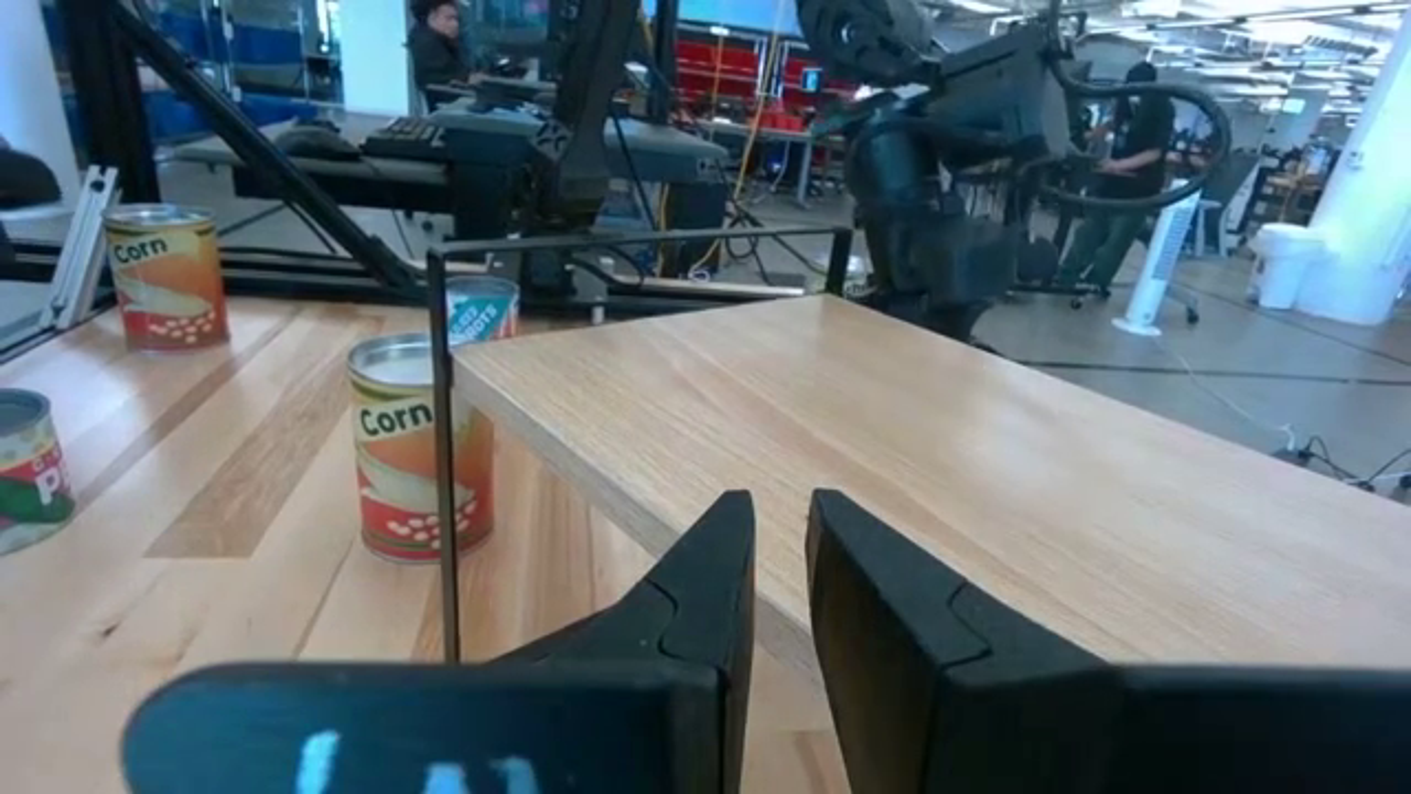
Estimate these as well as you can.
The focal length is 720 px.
the red-and-yellow can at x=164, y=252 camera distance = 523 millimetres
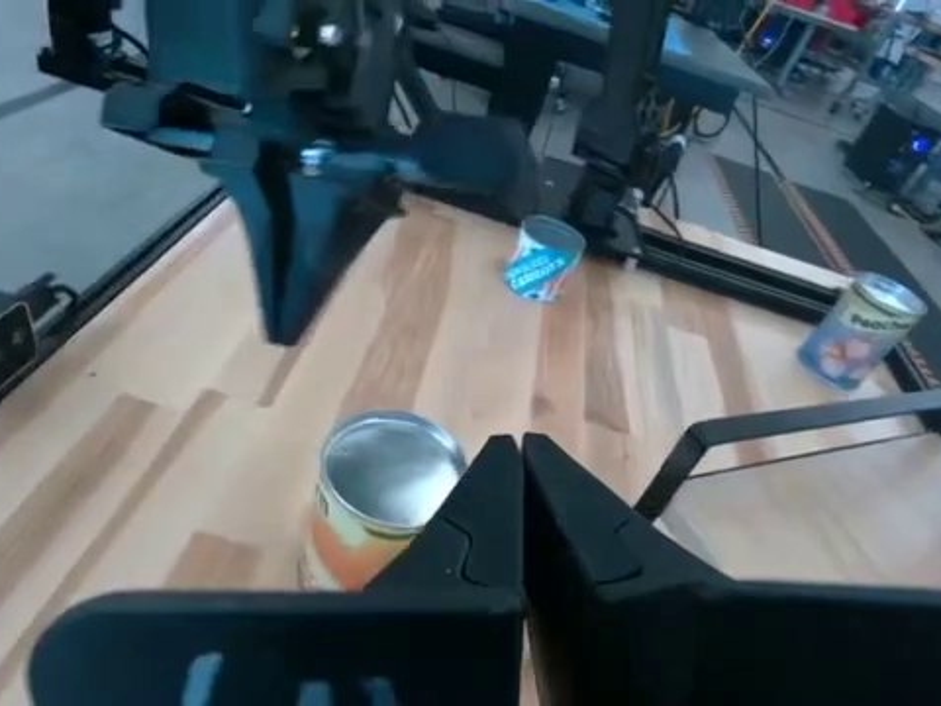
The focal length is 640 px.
the silver-topped can at x=879, y=310 camera distance = 608 millimetres
